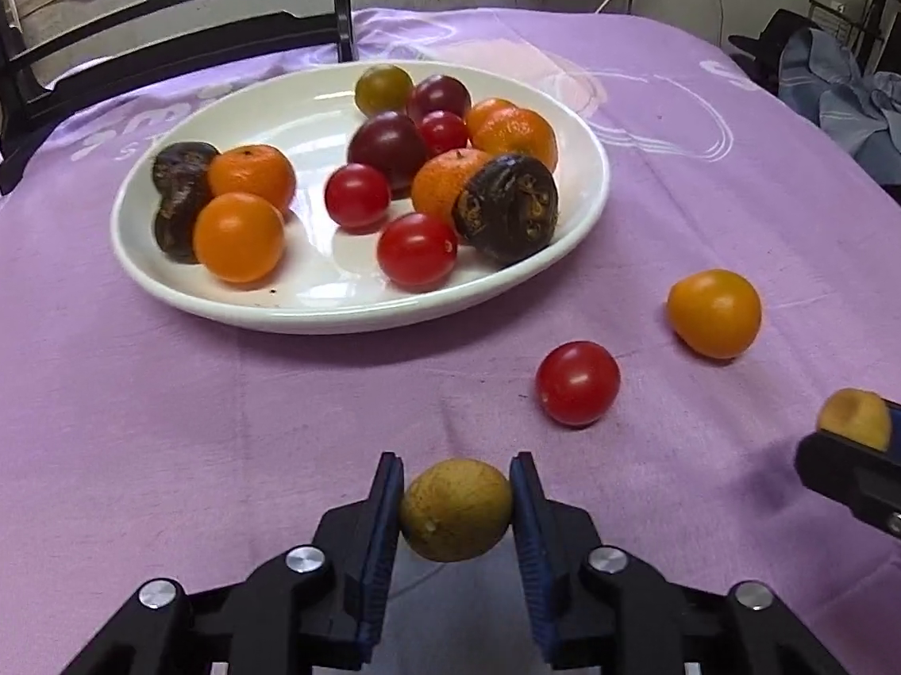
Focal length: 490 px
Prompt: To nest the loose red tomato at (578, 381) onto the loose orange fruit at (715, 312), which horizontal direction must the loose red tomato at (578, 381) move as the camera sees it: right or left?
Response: right

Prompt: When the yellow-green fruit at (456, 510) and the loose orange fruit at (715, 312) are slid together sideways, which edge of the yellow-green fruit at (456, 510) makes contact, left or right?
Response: right

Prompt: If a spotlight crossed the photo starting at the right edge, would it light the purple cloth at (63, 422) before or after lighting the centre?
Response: after

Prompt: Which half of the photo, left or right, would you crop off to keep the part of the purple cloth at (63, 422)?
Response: right

